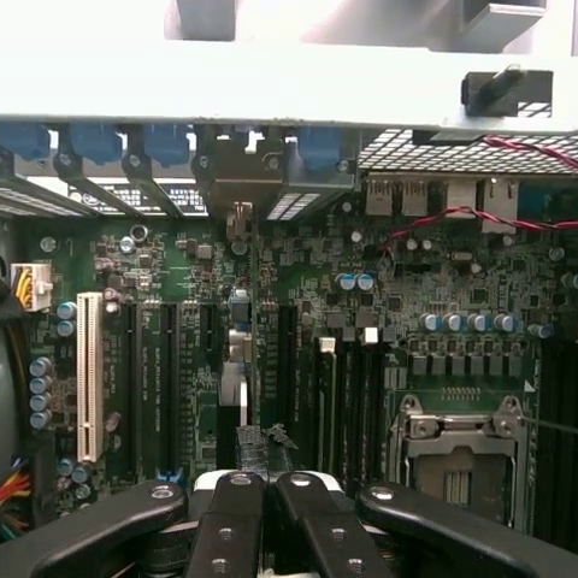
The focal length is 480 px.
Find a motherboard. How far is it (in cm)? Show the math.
Location: (387, 355)
Edges: (32, 352), (540, 355)
Span in the image = √((540 − 32)² + (355 − 352)²) = 508 px
True span ≈ 27.3 cm
Depth = focal length × true span ÷ span in the image = 480 × 27.3 ÷ 508 = 25.8 cm
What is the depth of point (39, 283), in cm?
23.0
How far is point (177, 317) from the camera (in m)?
0.246
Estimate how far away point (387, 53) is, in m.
0.098
